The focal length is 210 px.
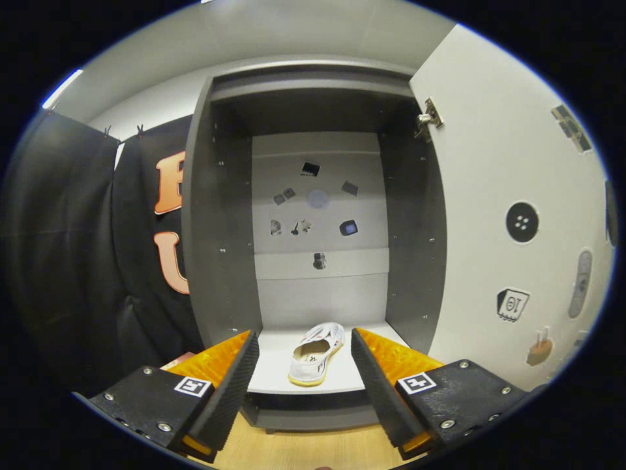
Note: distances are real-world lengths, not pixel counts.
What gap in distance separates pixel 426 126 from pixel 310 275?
0.480 metres

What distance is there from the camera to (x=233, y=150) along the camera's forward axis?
38.6 cm

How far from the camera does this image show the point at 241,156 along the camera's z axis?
45.1cm

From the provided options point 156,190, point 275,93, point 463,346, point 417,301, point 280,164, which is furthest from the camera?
point 156,190

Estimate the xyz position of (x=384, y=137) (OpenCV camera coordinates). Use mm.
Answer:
(200, -313, 517)

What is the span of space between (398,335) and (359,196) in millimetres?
439

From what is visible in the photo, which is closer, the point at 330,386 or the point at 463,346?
the point at 463,346

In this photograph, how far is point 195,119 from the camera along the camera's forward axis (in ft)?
0.739

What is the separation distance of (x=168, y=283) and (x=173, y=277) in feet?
0.158

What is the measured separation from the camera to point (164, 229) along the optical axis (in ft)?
2.365

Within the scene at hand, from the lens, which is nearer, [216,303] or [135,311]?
[216,303]

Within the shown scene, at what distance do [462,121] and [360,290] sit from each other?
51.9 centimetres

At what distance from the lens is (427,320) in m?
0.330

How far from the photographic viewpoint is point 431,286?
1.090 feet

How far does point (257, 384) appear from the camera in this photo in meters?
0.291

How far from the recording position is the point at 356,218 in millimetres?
570

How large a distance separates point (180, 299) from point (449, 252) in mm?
953

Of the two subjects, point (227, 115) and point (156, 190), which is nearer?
point (227, 115)

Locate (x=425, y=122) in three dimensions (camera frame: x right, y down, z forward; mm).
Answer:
(184, -212, 267)

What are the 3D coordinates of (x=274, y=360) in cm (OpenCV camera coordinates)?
(-8.3, 31.2, 38.7)

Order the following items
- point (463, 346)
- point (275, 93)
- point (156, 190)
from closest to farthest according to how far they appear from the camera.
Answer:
point (463, 346) → point (275, 93) → point (156, 190)

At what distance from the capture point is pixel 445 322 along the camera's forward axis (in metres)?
0.259

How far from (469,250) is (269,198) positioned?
48.5 centimetres
